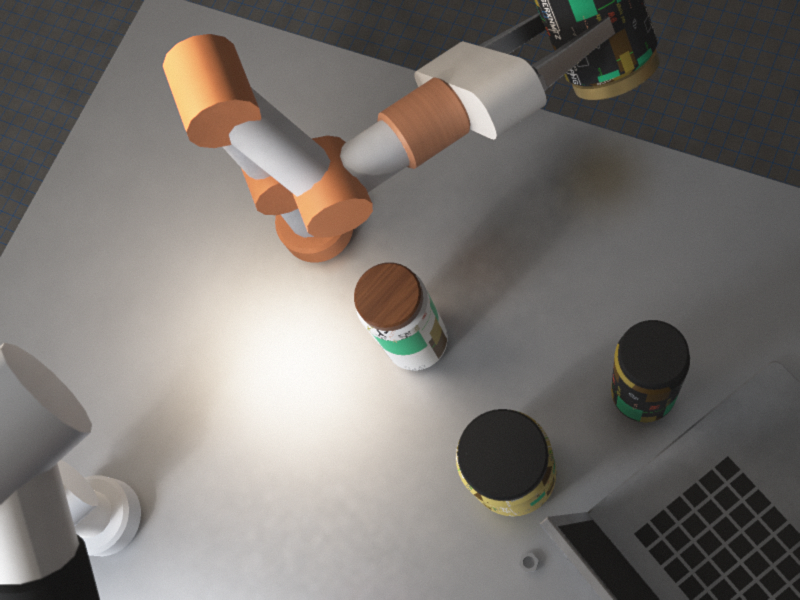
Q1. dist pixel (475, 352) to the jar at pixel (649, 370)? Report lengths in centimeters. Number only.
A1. 22.5

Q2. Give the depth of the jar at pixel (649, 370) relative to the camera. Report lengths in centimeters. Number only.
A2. 76.7

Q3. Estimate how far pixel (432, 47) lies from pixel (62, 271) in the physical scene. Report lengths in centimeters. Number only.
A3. 115.6

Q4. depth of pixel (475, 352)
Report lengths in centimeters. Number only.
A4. 95.4

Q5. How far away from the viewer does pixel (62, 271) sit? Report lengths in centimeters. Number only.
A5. 107.0

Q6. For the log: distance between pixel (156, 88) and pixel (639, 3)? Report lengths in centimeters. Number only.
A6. 57.3

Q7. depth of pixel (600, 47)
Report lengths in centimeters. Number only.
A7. 83.1

